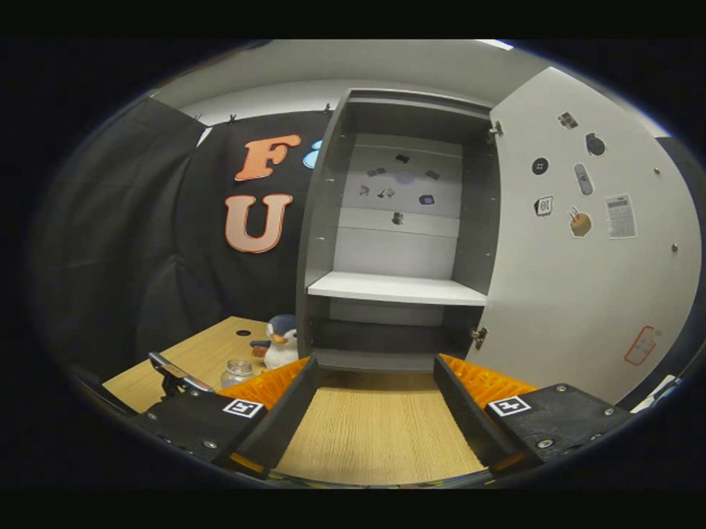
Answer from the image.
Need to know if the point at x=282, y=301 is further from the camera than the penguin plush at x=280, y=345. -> yes
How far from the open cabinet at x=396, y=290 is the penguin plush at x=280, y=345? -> 0.34 m
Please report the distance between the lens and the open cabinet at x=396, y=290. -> 0.54 m
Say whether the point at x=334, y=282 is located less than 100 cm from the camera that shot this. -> yes
